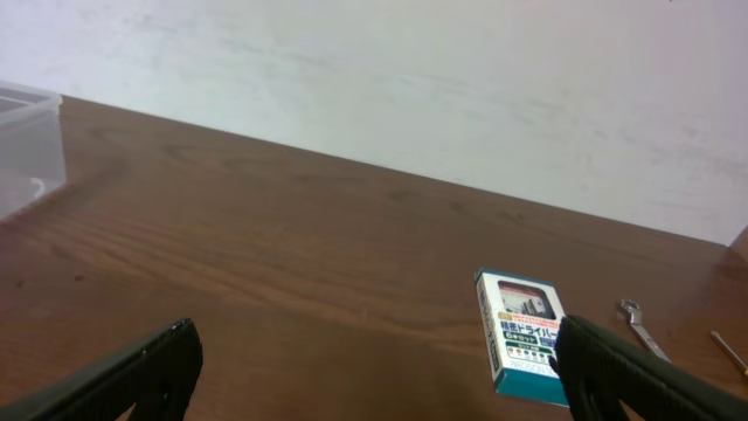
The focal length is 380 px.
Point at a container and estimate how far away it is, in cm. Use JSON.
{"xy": [32, 158], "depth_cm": 35.8}
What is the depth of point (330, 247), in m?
0.412
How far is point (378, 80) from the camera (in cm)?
55.7
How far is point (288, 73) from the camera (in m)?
0.566
